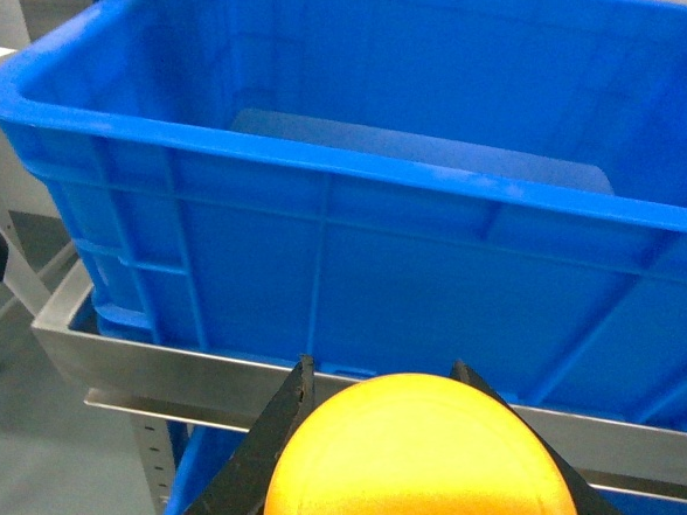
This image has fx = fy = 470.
the blue box seen at (345, 249) depth (from camera) (centimetres) = 20.9
the point at (5, 109) observed depth (centimetres) = 17.6
camera depth of the yellow button seen at (417, 464) (centimetres) = 6.2
